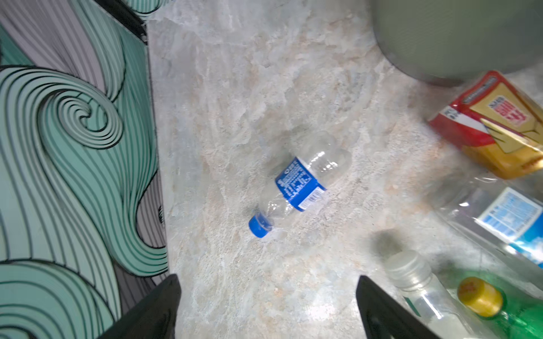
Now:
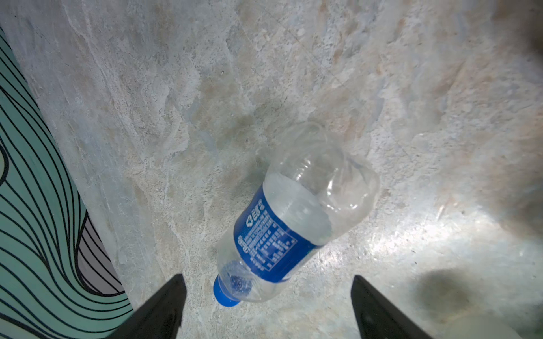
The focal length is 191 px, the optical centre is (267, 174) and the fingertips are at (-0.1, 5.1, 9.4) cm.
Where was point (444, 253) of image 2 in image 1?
[388, 219]
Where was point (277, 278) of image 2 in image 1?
[296, 203]
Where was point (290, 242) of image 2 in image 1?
[308, 179]
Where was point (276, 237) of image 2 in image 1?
[301, 176]
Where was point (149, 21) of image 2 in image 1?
[244, 76]
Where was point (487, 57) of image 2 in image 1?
[406, 122]
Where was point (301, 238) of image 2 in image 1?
[313, 177]
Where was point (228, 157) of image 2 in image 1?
[271, 151]
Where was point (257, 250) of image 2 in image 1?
[289, 184]
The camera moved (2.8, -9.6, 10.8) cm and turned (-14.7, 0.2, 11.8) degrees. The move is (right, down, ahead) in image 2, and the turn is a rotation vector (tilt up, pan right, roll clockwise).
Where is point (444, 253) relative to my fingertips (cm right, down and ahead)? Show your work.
In image 1: (388, 219)
Lens distortion: small
Without the rotation = (388, 219) rotated by (14.7, -0.2, -11.8) degrees = (387, 144)
Disparity in y = 144 - 253 = -109 px
Pixels from centre = 144 - 174 = -30 px
Depth = (focal length · move down - pixels from centre · move ahead) / disparity = (191 · (-9.6) - (-30) · 10.8) / (-109) = (-1833.6 - (-324)) / (-109) = -1509.6 / (-109) = 13.8 cm
Right of the camera ≈ 12.8 cm
Down from the camera ≈ 5.4 cm
From the fingertips = (right, down, depth) - fingertips = (12.8, 5.4, 13.8) - (-0.1, 5.1, 9.4) = (12.9, 0.3, 4.4) cm
Is that point where the fingertips would close? no
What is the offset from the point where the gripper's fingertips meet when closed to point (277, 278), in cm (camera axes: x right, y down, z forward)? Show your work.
In image 1: (296, 203)
Lens distortion: small
Without the rotation = (296, 203) rotated by (14.7, -0.2, -11.8) degrees = (296, 148)
Disparity in y = 148 - 278 = -130 px
Pixels from centre = 148 - 174 = -26 px
Depth = (focal length · move down - pixels from centre · move ahead) / disparity = (191 · (-9.6) - (-26) · 10.8) / (-130) = (-1833.6 - (-280.8)) / (-130) = -1552.8 / (-130) = 11.9 cm
Right of the camera ≈ 0.6 cm
Down from the camera ≈ 6.1 cm
From the fingertips = (right, down, depth) - fingertips = (0.6, 6.1, 11.9) - (-0.1, 5.1, 9.4) = (0.7, 1.0, 2.5) cm
Is that point where the fingertips would close? no
